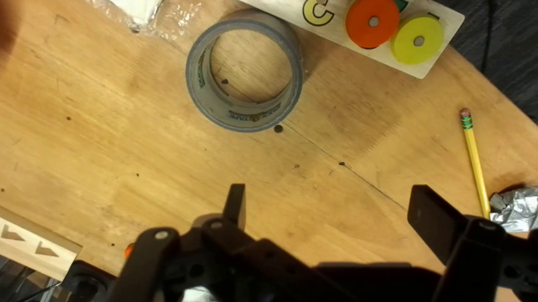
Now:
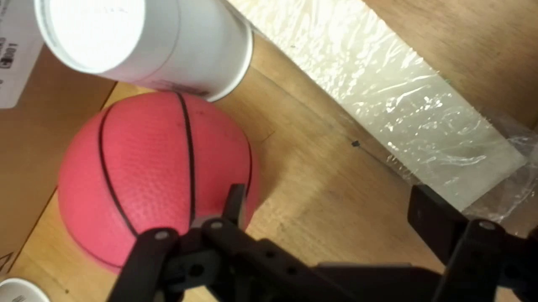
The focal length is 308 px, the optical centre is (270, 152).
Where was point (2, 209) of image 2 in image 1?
out of view
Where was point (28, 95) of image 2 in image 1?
out of view
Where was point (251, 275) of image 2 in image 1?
on the gripper
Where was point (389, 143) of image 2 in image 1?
out of view
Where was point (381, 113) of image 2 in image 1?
out of view
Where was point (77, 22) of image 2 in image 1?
out of view
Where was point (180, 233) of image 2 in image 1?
on the gripper
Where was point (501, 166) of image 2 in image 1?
out of view
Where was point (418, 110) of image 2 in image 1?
out of view
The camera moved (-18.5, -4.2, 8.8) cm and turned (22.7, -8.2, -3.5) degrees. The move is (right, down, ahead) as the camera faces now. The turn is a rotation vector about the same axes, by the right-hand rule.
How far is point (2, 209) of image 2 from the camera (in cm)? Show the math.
Match in image 1: out of view, so can't triangulate
Depth by eye: about 25.2 cm
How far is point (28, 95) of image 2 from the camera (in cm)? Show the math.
Match in image 1: out of view, so can't triangulate
Depth by eye: about 19.2 cm
